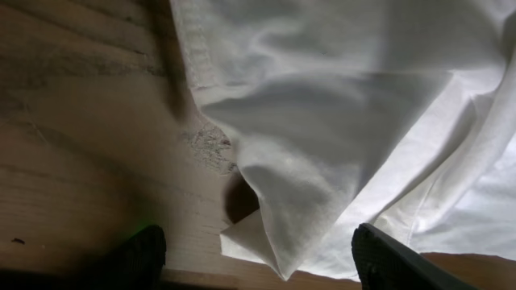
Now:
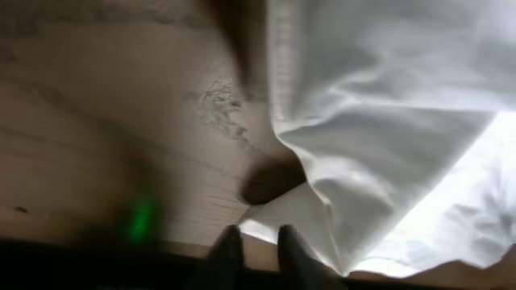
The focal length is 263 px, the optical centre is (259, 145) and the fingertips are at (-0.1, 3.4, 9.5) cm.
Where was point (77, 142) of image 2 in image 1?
[77, 177]
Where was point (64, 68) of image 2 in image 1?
[69, 114]
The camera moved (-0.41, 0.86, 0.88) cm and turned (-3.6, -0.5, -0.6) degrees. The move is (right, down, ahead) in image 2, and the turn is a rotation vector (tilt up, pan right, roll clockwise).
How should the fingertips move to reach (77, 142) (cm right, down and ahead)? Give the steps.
In image 1: (77, 177)
Lens distortion: small, but the shift is too small to rely on once the turn is undone
Depth by eye ≈ 12.3 cm
Right of the camera = (x - centre x) · depth / focal length = (77 - 259) · 12.3 / 263 = -8.5 cm
Down from the camera = (y - centre y) · depth / focal length = (142 - 145) · 12.3 / 263 = -0.1 cm
Offset = (right, down, depth) - fingertips = (-8.5, -0.1, 12.3) - (-0.1, 3.4, 9.5) = (-8.4, -3.5, 2.8) cm
Would the fingertips close on that exact spot? no
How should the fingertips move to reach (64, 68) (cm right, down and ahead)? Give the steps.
In image 1: (69, 114)
Lens distortion: small
With the camera's turn undone = (69, 114) rotated by (3.6, 0.5, 0.6) degrees = (71, 95)
Shift in y = 95 - 68 = 27 px
Pixels from centre = 95 - 145 = -50 px
Depth = (focal length · move down - pixels from centre · move ahead) / shift = (263 · 0.86 - (-50) · 0.88) / 27 = (226.18 - (-44)) / 27 = 270.18 / 27 = 10.0 cm
Right of the camera = (x - centre x) · depth / focal length = (64 - 259) · 10.0 / 263 = -7.4 cm
Down from the camera = (y - centre y) · depth / focal length = (68 - 145) · 10.0 / 263 = -2.9 cm
Offset = (right, down, depth) - fingertips = (-7.4, -2.9, 10.0) - (-0.1, 3.4, 9.5) = (-7.3, -6.3, 0.5) cm
Would the fingertips close on that exact spot? no
